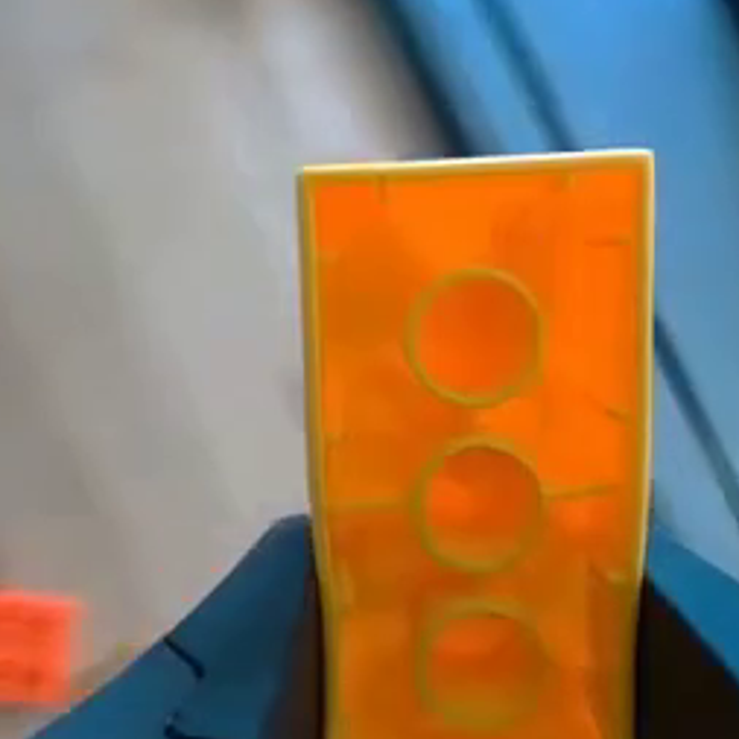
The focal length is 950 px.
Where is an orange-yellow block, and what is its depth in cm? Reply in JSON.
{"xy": [474, 427], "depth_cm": 8.7}
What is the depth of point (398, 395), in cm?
8.7
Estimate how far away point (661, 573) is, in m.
0.089
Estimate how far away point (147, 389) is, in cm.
36.0
